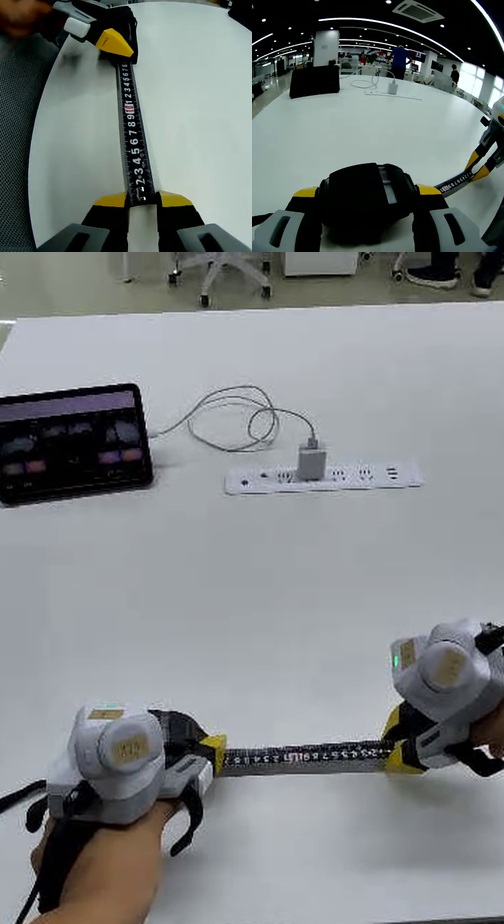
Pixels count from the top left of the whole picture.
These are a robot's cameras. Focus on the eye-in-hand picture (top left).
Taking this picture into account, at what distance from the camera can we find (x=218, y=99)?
0.516 ft

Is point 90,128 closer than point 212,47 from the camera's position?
Yes

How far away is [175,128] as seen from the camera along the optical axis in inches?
5.89

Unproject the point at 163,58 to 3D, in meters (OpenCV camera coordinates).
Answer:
(0.058, -0.109, 0.206)

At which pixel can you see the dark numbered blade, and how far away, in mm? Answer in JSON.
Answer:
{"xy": [132, 132], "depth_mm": 140}

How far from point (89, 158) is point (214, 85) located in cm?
19.1

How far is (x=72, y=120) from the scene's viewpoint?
17.7 cm

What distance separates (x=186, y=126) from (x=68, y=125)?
5.68 inches

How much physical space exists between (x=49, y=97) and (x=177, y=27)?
306 mm

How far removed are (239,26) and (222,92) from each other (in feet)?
1.254

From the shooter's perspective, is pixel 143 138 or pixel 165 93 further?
pixel 165 93

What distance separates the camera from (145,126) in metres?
0.156

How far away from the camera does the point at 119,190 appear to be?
0.425 ft

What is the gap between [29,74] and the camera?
220 mm

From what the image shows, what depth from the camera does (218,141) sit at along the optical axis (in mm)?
134

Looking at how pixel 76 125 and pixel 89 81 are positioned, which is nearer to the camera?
pixel 76 125

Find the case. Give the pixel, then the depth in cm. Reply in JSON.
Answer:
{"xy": [120, 22], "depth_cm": 15.7}

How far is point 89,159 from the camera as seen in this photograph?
0.150m

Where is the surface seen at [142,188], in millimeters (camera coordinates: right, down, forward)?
(13, 53, 112)
